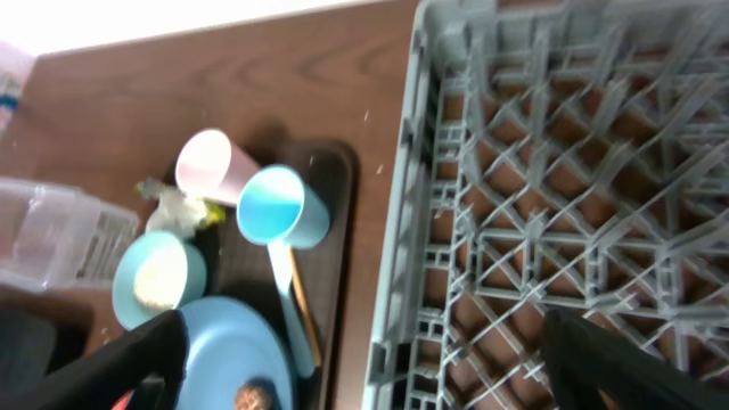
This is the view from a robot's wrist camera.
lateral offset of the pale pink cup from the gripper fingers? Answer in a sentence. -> It comes to 0.184 metres to the left.
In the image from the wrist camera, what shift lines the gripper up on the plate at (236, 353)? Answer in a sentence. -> I'd say 0.145 metres to the left and 0.261 metres down.
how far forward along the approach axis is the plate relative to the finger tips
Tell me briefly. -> Roughly 0.239 metres.
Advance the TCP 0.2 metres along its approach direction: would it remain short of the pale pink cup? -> Yes
